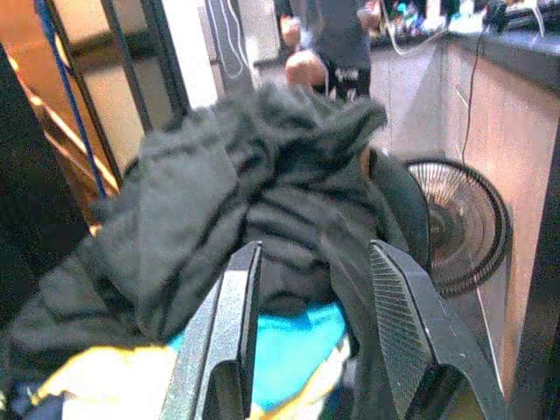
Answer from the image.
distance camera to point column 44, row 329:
30.2 cm
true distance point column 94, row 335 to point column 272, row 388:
15.2 cm
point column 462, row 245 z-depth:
80.9 cm
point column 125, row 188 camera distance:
39.7 cm
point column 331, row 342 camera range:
25.2 cm
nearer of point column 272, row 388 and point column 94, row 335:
Point column 272, row 388
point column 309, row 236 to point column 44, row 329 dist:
24.1 cm
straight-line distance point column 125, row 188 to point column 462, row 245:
73.2 cm
